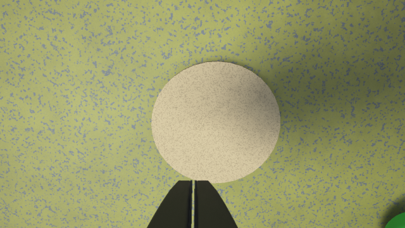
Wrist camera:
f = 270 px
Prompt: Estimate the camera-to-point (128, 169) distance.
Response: 214 millimeters

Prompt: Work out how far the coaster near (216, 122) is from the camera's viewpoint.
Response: 196 millimeters

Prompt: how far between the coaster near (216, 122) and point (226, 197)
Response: 68 millimeters

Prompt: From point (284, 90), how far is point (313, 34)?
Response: 42 millimeters

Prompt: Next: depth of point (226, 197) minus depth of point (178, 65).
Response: 32 millimeters

